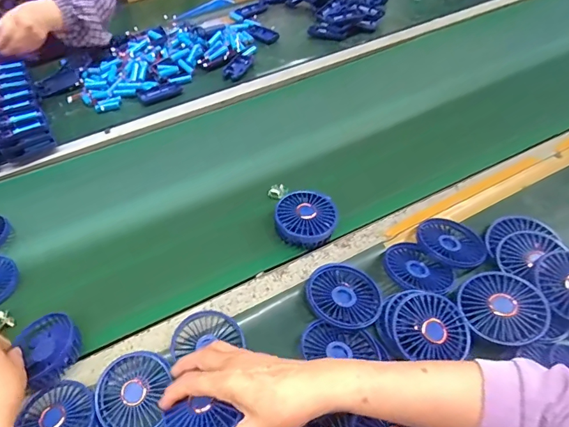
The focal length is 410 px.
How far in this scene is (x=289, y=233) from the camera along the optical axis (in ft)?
1.888

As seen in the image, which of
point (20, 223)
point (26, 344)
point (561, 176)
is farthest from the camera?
point (561, 176)

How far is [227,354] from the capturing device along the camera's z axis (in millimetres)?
395

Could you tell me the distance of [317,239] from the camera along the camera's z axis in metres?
0.578

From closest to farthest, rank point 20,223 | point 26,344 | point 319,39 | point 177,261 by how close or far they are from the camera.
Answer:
point 26,344 → point 20,223 → point 177,261 → point 319,39

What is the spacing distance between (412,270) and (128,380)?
38.4 cm

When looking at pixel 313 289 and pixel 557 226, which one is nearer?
pixel 313 289

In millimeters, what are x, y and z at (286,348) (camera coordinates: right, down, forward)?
(-1, 168, 516)

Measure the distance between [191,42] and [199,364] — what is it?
2.408 ft

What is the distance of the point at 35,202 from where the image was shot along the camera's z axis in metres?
0.638

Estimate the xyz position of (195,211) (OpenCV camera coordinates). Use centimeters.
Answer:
(-19.0, -0.3, 83.6)

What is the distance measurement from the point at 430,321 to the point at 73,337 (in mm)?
410

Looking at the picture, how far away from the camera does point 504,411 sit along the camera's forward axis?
1.185 feet

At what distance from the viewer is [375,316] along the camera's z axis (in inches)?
20.19

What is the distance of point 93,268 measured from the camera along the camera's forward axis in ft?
2.261

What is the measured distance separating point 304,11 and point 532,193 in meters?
0.677

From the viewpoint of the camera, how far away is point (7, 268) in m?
0.531

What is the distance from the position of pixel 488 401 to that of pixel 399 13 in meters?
1.054

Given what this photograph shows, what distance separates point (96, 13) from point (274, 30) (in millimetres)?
419

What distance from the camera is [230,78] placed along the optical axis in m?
0.859

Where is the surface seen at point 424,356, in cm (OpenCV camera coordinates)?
(15.1, 15.9, 48.8)

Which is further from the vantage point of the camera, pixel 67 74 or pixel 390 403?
pixel 67 74

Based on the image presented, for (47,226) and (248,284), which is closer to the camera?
(248,284)
